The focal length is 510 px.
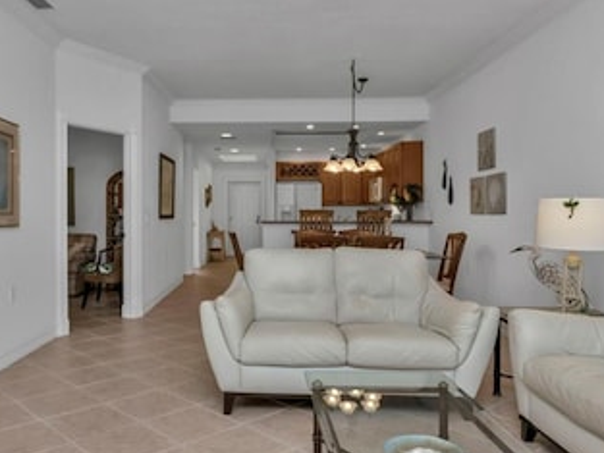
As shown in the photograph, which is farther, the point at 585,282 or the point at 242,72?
the point at 242,72

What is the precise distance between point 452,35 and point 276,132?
3574 millimetres

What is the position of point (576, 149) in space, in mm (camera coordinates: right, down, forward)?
(1833, -531, 3815)

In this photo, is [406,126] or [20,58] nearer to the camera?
[20,58]

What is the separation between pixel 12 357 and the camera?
3.56m

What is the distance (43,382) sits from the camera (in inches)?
126

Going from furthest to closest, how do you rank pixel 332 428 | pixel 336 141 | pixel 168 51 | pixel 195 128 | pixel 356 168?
pixel 336 141 > pixel 195 128 > pixel 356 168 > pixel 168 51 > pixel 332 428

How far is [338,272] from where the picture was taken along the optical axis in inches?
137

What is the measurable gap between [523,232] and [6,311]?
4152mm

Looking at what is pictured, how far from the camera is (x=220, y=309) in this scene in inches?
112

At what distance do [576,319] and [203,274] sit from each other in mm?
7445

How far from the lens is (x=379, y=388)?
2.25 meters

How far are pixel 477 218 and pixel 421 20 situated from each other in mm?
2224

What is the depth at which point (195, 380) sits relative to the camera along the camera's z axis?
3416 millimetres

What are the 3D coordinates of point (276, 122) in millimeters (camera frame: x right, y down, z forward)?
(-384, -1390, 6815)

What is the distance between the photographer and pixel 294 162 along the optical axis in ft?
36.6

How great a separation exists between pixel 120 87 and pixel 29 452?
3.79m

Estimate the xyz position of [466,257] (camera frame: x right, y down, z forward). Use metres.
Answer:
(1.70, 0.33, 5.81)

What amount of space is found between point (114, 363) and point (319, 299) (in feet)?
5.40

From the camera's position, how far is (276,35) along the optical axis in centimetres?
433

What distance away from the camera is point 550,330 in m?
2.65

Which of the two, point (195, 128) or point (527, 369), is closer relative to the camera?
point (527, 369)

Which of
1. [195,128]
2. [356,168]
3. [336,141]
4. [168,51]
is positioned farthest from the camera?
[336,141]
